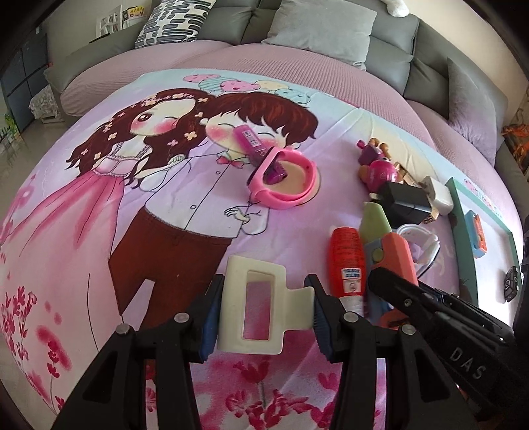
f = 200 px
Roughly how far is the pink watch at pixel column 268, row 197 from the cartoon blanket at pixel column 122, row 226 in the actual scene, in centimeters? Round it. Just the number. 12
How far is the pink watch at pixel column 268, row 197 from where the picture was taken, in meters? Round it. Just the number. 0.15
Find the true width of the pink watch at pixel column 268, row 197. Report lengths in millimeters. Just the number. 51
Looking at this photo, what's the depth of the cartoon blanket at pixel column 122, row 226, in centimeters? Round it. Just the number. 13
